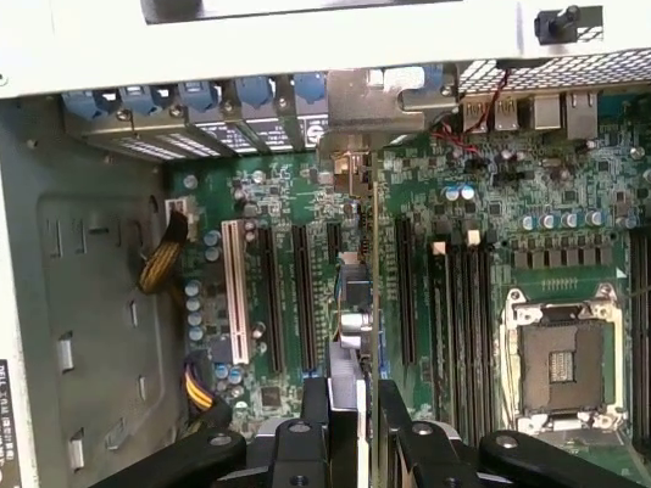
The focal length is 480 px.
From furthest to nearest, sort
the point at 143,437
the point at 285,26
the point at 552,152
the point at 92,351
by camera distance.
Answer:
the point at 552,152, the point at 143,437, the point at 92,351, the point at 285,26

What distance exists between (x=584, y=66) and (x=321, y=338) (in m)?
0.198

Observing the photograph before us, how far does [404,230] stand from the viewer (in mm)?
285

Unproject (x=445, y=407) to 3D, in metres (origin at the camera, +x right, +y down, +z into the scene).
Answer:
(0.074, 0.101, 0.297)

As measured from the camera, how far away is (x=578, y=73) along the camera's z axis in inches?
8.81

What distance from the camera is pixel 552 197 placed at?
11.49 inches

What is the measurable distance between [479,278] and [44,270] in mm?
231

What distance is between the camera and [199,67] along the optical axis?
0.450 ft

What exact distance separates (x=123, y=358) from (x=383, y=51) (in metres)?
0.177

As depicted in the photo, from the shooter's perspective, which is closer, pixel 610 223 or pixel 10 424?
pixel 10 424

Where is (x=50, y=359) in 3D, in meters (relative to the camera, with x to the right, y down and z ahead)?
(-0.096, 0.040, 0.163)

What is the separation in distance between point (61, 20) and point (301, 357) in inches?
10.36

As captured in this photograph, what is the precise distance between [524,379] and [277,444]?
0.243m

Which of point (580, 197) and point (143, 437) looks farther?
point (580, 197)

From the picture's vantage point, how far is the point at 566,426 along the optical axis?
0.297 metres

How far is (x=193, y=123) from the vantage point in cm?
18.2

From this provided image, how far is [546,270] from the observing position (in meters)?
0.294

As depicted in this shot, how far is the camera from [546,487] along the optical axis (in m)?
0.090

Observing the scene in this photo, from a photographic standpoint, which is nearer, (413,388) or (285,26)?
(285,26)

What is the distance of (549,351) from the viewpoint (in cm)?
29.6

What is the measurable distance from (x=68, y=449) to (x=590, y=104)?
292 millimetres

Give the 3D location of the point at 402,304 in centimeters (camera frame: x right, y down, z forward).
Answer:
(4.7, 3.7, 29.2)

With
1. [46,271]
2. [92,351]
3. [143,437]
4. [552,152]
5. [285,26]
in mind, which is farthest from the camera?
[552,152]
